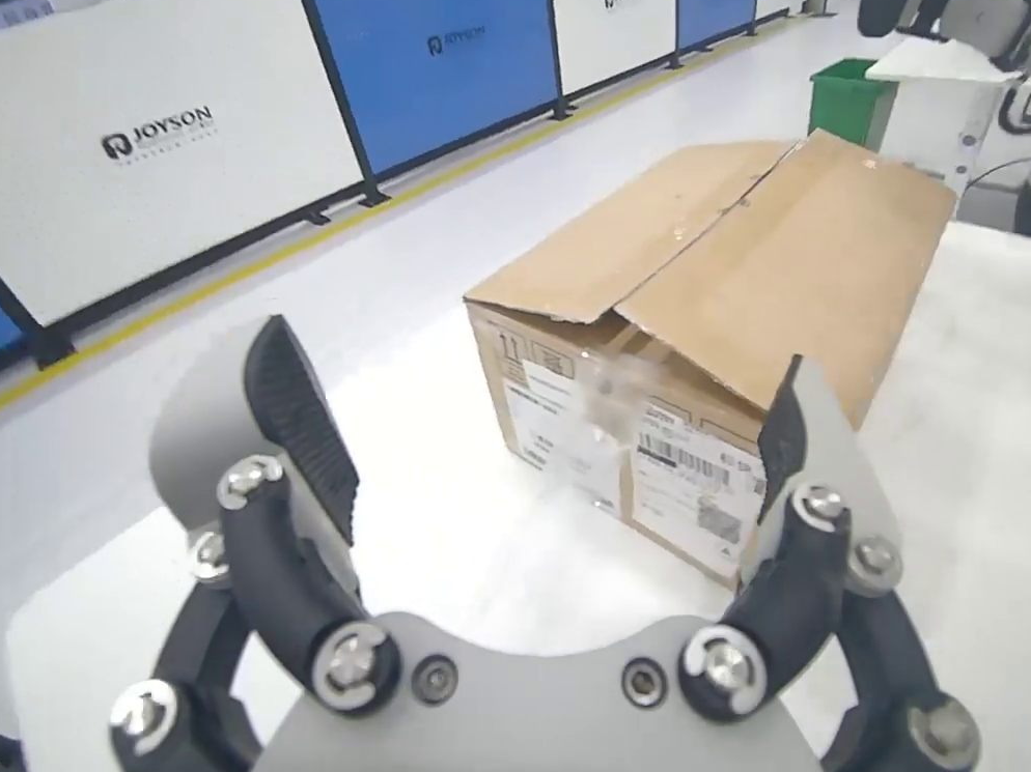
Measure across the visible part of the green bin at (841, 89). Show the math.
Actual span ≈ 29.6 cm
Opposite edges: (812, 87), (890, 111)
Span in pixels = √((890 − 812)² + (111 − 87)²) = 82 px
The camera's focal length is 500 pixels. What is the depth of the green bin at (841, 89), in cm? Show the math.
Depth = focal length × actual span ÷ span in pixels = 500 × 29.6 ÷ 82 = 180.5 cm
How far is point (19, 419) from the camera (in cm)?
154.9
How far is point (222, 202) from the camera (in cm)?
204.2
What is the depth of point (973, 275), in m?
0.524
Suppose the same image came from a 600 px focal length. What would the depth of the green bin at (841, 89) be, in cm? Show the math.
Depth = focal length × actual span ÷ span in pixels = 600 × 29.6 ÷ 82 = 216.6 cm
